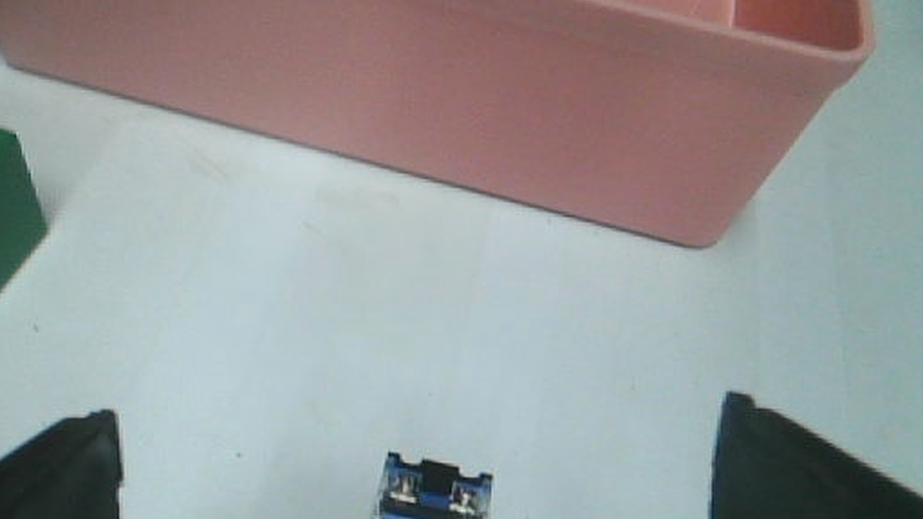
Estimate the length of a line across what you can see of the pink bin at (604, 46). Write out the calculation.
Physical span: about 30.5 cm
Opposite edges: (8, 57), (864, 57)
Span in pixels = 864 - 8 = 856 px
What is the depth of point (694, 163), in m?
0.296
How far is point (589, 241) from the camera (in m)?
0.332
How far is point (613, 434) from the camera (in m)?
0.283
